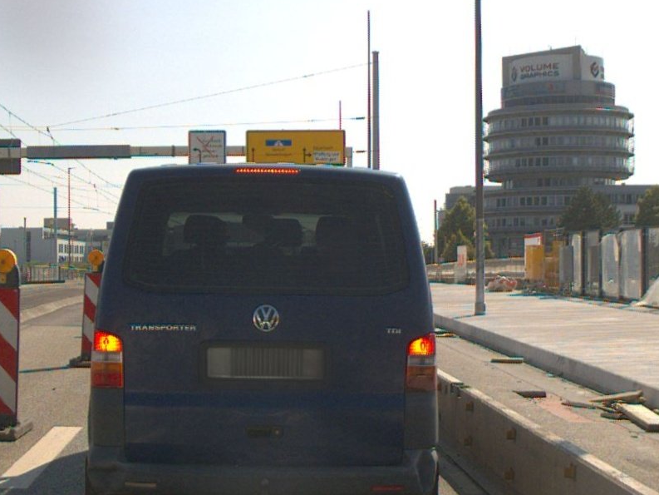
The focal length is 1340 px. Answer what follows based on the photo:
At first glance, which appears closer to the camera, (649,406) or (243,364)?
(243,364)

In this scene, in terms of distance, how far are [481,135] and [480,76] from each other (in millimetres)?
1272

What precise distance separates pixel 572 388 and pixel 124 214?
10.9 metres

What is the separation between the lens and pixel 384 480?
6.63 meters

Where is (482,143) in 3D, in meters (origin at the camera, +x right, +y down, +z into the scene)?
(3.45, -2.24, 30.48)

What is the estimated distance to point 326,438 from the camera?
6.64m

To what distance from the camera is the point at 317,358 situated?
6.81 m

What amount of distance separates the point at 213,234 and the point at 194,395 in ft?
2.54

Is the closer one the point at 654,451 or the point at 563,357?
the point at 654,451

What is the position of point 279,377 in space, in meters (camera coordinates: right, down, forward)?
(-0.25, 0.62, 6.72)

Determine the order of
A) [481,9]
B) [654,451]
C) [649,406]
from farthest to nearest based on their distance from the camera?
[481,9] > [649,406] > [654,451]

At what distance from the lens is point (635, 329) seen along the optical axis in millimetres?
23558

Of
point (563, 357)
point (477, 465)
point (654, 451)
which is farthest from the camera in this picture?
point (563, 357)

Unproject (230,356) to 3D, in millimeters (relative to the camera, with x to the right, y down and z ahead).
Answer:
(-494, 518, 6672)

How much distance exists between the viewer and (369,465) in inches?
264

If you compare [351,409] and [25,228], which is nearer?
[351,409]

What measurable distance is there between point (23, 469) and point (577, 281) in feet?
106

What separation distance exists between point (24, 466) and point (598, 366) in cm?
942

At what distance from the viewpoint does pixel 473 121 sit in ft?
102

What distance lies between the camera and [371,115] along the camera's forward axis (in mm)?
57758

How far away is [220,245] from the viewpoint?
21.8 ft

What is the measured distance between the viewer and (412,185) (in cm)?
703

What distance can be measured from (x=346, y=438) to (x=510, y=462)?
247 centimetres
